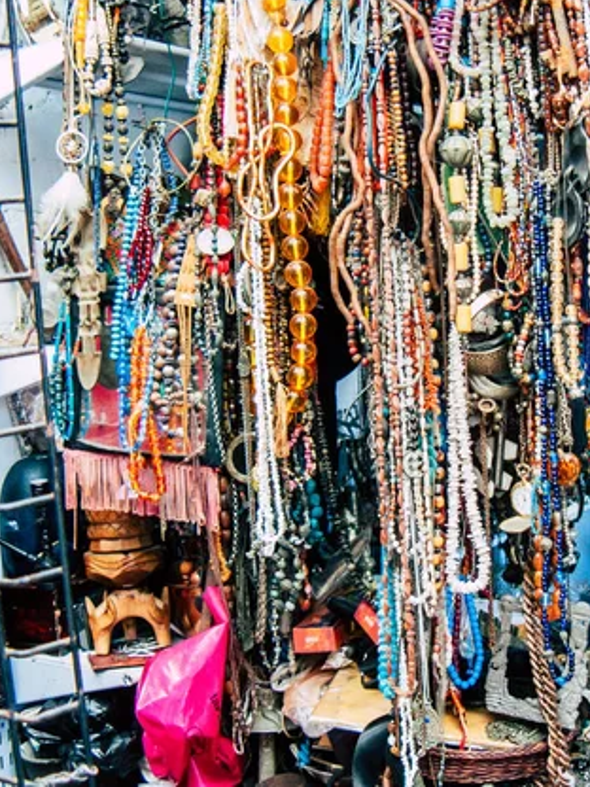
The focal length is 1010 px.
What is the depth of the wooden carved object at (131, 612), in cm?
330.9
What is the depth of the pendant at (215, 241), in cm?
292.7
